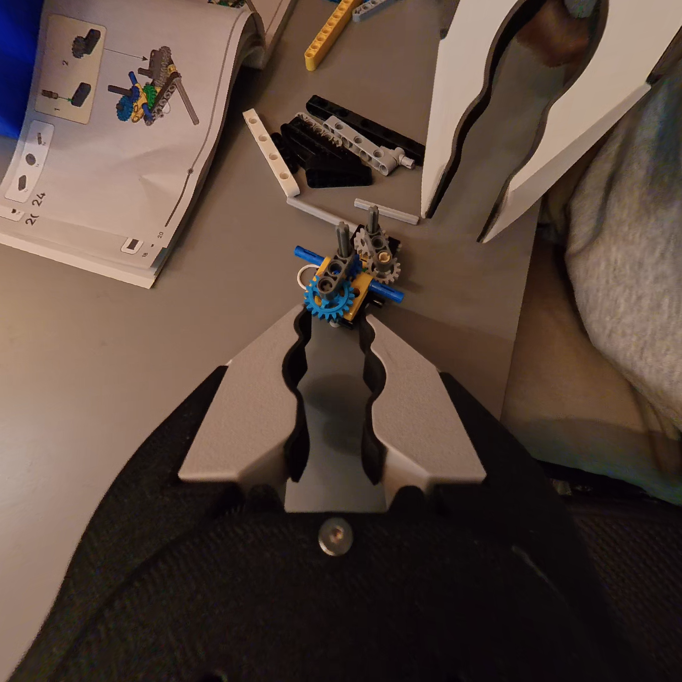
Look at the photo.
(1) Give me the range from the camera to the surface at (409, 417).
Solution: Around 7.8 cm.
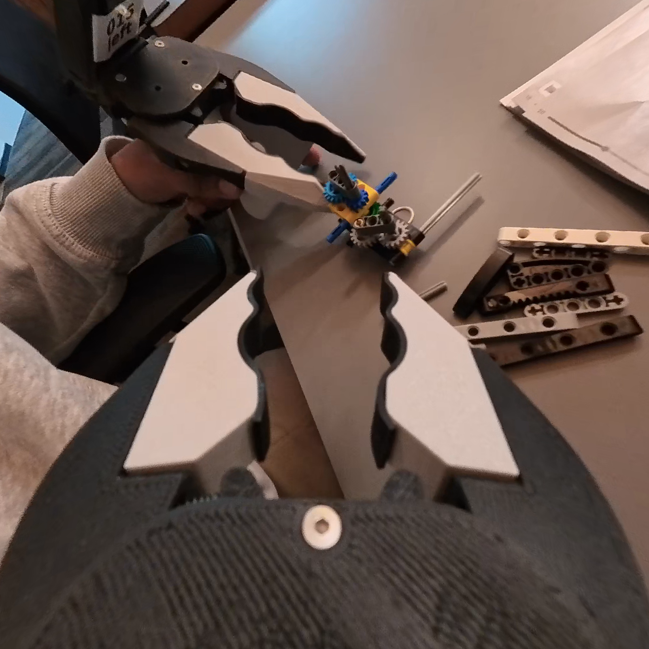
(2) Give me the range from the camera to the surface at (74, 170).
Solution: Around 221.7 cm.
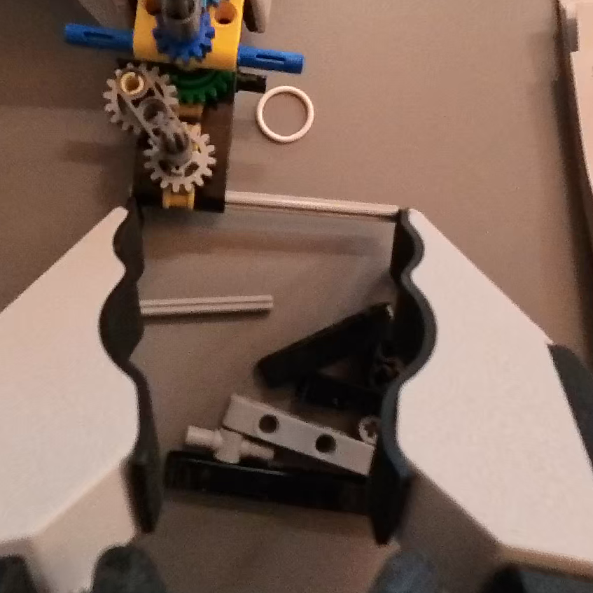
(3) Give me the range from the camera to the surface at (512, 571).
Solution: Around 6.5 cm.
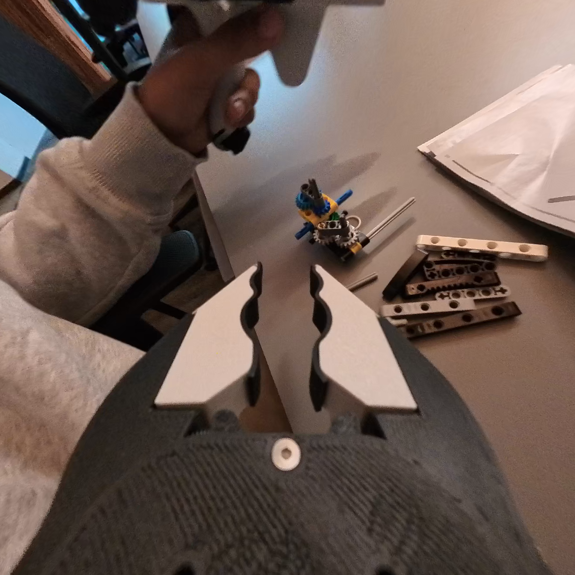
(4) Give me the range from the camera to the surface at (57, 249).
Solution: Around 21.5 cm.
